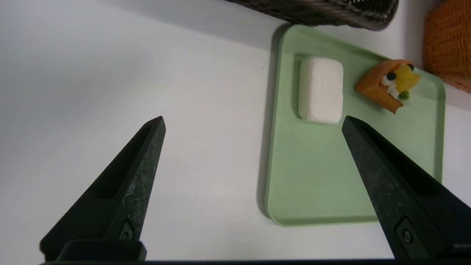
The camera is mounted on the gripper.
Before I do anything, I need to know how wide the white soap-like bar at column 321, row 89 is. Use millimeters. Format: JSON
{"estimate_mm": 61}

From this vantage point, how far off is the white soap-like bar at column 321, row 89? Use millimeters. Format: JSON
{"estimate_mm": 307}

